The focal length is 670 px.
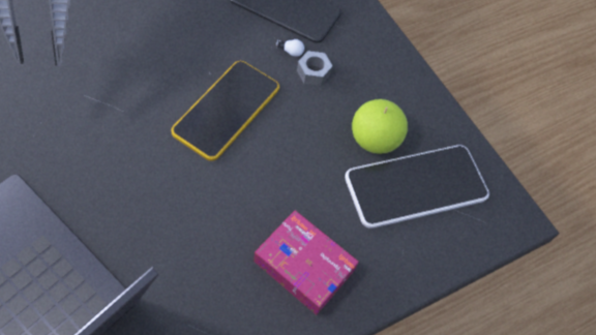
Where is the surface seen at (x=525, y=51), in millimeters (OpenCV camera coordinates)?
(588, -302, 1760)

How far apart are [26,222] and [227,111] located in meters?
0.269

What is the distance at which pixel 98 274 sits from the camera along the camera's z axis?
71.3 cm

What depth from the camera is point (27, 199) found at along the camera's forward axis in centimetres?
74.6

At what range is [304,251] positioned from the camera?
73.2 centimetres

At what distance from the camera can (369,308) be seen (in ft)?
2.422

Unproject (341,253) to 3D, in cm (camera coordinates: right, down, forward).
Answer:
(4.7, 9.3, 73.5)

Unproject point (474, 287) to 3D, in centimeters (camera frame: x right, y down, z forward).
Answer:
(36.6, 25.0, 142.8)

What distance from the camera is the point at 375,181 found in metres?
0.806

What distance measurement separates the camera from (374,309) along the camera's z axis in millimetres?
738

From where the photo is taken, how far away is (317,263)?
0.727 meters

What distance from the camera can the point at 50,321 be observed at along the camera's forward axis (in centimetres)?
68.3

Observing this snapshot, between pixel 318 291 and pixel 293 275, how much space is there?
3.1cm

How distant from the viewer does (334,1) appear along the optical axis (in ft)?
3.123
